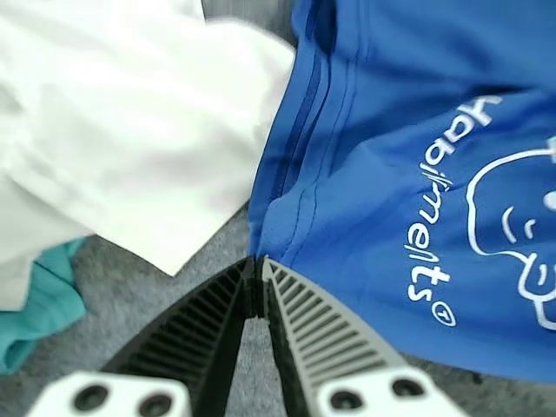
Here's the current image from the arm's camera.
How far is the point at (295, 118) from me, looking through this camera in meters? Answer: I'd say 0.201 m.
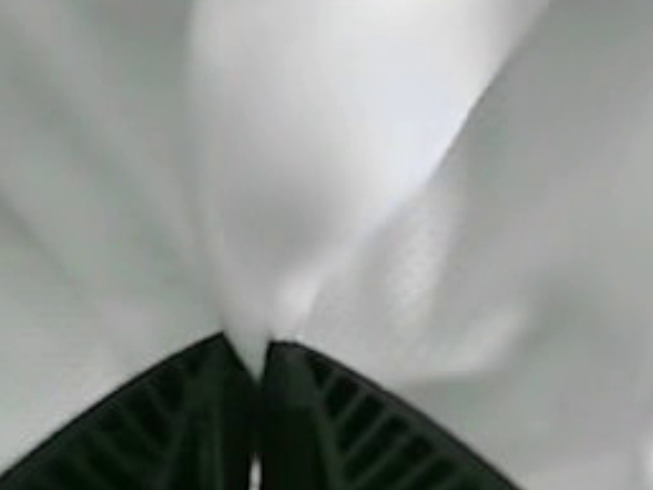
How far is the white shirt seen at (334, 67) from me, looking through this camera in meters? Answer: I'd say 0.139 m.
